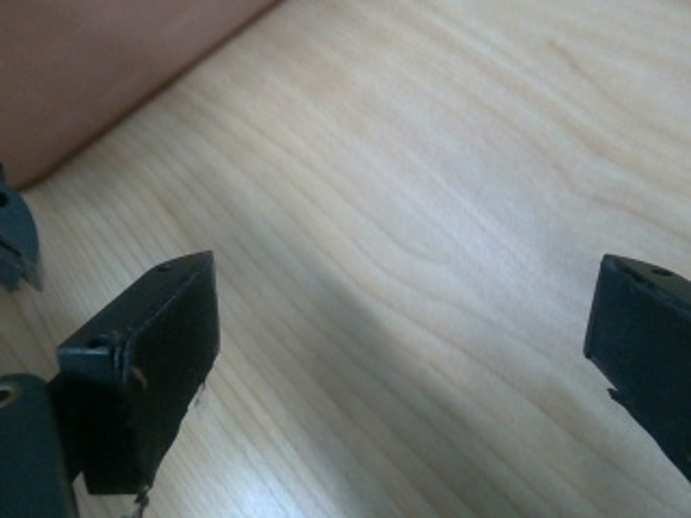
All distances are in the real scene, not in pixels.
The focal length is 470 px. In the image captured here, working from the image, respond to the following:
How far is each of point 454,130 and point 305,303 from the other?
8.0cm

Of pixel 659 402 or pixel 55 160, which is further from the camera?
pixel 55 160

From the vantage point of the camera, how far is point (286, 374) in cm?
14.1

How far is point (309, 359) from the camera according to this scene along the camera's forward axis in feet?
0.463

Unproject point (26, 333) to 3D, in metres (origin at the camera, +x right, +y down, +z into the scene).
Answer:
(-0.116, 0.027, 0.173)

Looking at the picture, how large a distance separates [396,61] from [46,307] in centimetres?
16.4

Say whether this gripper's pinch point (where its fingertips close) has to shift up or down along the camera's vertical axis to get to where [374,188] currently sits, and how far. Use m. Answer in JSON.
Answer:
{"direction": "up", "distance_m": 0.031}

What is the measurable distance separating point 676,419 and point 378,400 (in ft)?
0.246

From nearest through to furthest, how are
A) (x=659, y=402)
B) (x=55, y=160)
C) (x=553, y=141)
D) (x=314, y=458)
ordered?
(x=659, y=402), (x=314, y=458), (x=553, y=141), (x=55, y=160)

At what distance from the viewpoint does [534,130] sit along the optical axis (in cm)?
15.8

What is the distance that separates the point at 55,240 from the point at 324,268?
116 mm

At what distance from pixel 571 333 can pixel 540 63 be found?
0.338ft

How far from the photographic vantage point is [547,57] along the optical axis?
0.171m

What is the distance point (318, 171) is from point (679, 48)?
0.435 feet

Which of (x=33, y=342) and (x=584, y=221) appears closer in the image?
(x=584, y=221)

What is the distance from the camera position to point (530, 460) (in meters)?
0.115

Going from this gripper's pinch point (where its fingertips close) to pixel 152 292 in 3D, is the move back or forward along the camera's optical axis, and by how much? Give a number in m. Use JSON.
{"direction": "back", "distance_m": 0.038}

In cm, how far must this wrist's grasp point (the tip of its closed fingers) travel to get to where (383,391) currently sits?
3.6

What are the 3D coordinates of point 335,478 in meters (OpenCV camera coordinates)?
(-0.002, 0.058, 0.124)

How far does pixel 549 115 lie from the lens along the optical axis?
0.522 ft

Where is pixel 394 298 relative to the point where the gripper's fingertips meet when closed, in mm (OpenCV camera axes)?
(4, 6, 31)

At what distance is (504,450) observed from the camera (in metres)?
0.117

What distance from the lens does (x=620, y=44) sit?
0.166 metres

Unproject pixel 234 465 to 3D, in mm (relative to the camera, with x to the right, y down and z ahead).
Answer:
(-31, 58, 133)

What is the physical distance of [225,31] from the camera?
0.214 m

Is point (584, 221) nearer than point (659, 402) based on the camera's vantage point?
No

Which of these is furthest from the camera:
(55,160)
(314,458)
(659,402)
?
(55,160)
